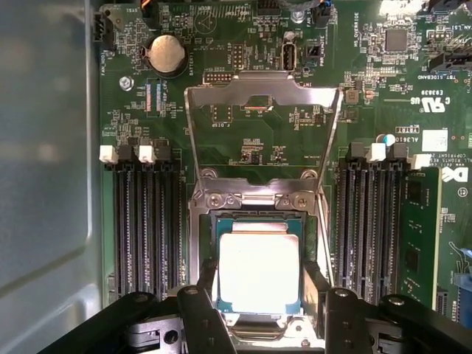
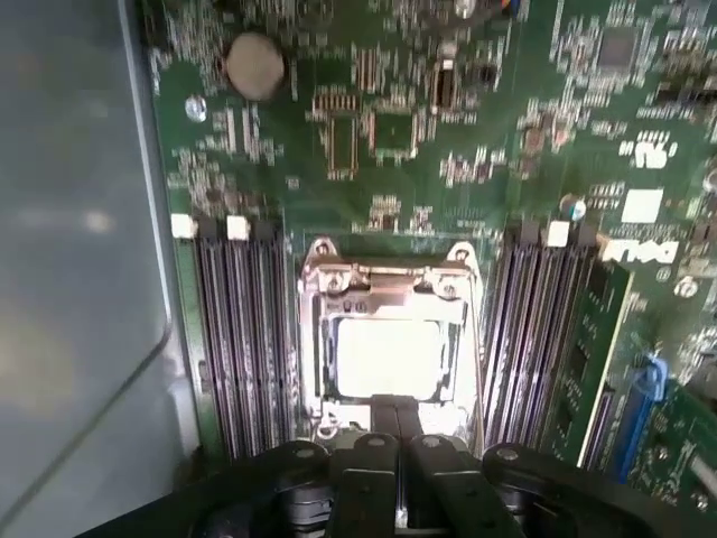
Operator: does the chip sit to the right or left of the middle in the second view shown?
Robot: right
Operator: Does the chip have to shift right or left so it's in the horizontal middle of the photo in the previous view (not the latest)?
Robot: left
